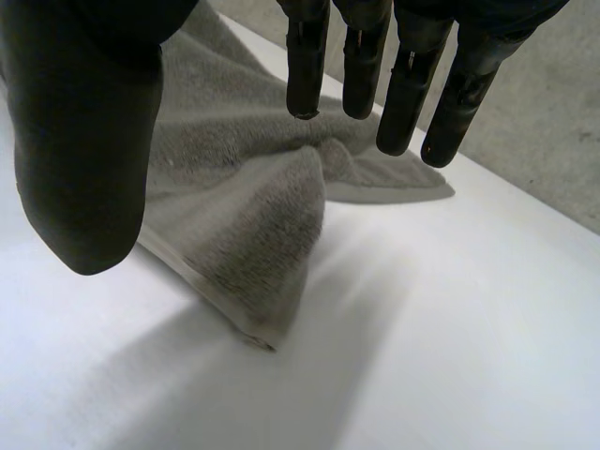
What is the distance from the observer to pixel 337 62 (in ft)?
2.198

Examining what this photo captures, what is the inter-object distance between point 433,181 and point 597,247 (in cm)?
25.3

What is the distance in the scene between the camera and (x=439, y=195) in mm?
486

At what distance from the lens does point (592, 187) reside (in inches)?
20.87

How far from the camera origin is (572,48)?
0.492 m

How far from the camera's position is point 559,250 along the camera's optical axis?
478mm

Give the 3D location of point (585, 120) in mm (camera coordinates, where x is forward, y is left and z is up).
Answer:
(510, -402, 141)

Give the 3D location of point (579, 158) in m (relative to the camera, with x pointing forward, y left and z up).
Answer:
(0.527, -0.408, 0.091)

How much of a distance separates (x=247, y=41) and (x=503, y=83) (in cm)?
44.0

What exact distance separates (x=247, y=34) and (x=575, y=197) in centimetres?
62.5

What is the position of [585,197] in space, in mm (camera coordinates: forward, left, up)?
(539, -425, 36)

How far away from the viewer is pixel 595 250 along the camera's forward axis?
1.653ft

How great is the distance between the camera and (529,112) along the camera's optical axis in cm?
54.1

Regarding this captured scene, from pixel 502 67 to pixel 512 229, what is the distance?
244mm

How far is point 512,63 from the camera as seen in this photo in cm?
53.2

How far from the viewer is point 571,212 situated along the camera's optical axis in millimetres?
555
